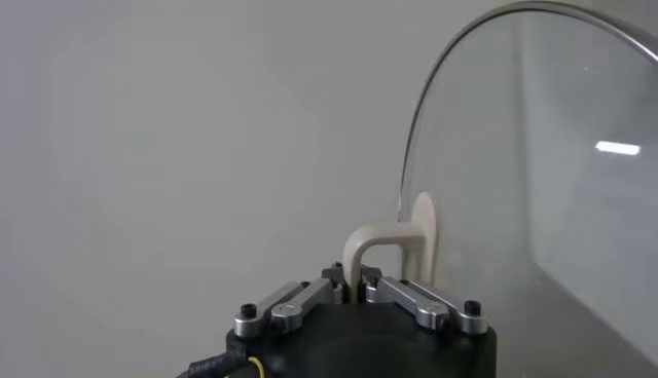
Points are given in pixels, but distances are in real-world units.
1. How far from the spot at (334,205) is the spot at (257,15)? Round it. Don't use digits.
Thirty-three centimetres.
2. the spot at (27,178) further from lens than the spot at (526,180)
Yes.
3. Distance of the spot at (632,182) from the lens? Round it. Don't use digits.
Thirty-two centimetres.
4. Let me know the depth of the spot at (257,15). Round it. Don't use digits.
Fifty-four centimetres.
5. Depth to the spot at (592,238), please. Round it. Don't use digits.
Thirty-nine centimetres.
